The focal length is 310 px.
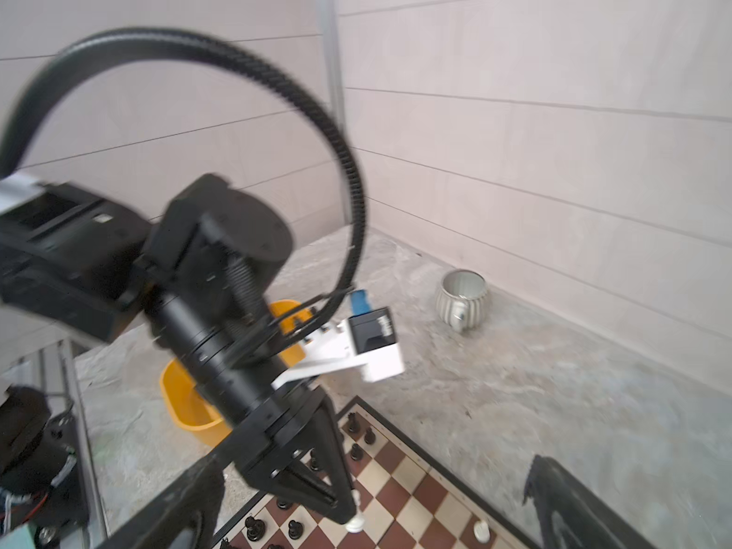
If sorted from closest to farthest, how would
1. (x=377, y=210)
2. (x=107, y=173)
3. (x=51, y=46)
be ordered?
(x=51, y=46) < (x=107, y=173) < (x=377, y=210)

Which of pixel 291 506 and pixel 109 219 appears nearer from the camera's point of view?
pixel 109 219

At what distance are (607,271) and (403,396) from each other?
0.40 m

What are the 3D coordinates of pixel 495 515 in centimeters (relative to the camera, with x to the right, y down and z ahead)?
(14.6, 25.3, 32.9)

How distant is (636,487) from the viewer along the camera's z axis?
349 millimetres

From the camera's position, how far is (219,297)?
0.649 feet

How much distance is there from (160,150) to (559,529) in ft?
2.58

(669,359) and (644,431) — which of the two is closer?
(644,431)

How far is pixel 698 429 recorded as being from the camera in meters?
0.40

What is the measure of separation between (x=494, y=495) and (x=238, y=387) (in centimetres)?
33.6

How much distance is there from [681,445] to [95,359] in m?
0.95

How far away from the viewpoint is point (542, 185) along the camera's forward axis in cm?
55.8

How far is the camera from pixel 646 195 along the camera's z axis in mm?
453

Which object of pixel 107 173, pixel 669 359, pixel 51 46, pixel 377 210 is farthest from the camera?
pixel 377 210

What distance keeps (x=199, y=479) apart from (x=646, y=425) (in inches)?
21.94

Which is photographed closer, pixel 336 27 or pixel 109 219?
pixel 109 219

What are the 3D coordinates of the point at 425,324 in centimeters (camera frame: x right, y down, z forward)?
(11.3, 9.2, 58.9)

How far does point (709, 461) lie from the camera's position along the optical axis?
0.36 m

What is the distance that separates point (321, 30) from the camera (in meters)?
0.76

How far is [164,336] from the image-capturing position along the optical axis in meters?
0.21

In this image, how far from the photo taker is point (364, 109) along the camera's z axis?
2.722 ft

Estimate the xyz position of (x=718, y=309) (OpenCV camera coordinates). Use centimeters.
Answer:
(50.2, 4.6, 43.0)

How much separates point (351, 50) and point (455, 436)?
2.683 ft
